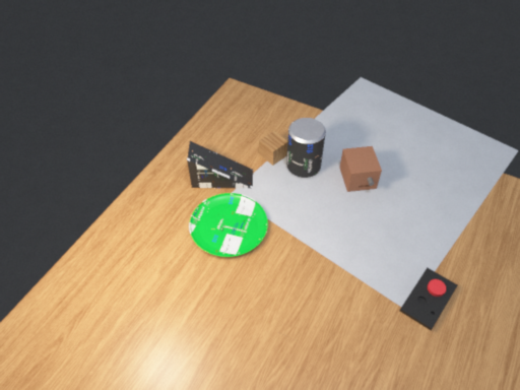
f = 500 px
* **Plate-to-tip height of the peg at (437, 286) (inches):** 0.3 in
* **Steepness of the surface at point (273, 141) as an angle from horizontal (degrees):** 0 deg
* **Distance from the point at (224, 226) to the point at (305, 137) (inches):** 9.2 in
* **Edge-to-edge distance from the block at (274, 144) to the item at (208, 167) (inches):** 1.5 in
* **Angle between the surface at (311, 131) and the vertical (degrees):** 90 deg
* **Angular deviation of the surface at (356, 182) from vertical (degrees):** 1 deg
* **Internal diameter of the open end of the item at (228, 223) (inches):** 5.8 in
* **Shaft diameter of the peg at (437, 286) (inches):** 1.2 in
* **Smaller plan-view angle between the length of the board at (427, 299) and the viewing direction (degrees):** 38 deg
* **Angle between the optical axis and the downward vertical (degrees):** 39 deg
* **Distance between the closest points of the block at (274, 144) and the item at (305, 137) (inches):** 0.3 in
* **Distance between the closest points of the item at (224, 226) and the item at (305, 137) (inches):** 4.3 in
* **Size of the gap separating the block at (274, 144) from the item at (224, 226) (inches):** 4.2 in
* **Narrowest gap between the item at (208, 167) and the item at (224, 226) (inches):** 0.9 in
